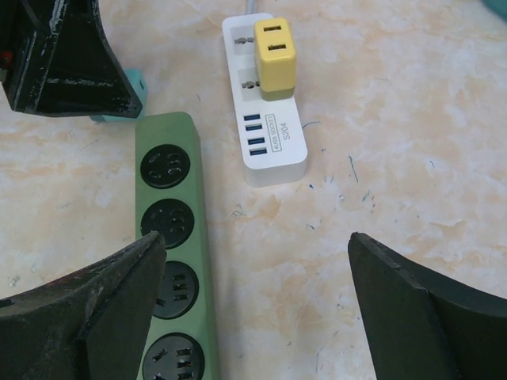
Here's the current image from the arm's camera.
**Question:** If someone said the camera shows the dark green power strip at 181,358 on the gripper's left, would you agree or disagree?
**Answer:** Agree

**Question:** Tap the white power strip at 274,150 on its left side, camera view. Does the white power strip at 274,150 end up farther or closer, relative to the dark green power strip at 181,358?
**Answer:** Farther

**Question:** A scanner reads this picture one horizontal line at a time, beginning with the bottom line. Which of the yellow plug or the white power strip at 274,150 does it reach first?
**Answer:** The white power strip

